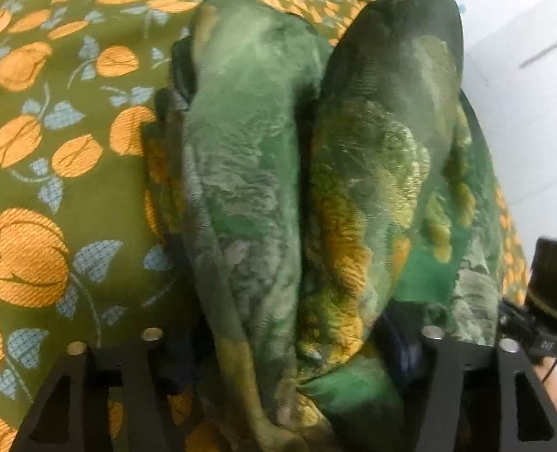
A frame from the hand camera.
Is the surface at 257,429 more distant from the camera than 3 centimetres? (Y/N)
Y
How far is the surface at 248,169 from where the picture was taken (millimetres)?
72 millimetres
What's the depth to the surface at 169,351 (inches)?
2.7 inches
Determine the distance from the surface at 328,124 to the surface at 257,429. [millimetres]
89 millimetres
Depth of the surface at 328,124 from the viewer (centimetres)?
6.7 centimetres
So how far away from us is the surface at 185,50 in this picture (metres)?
0.079 metres
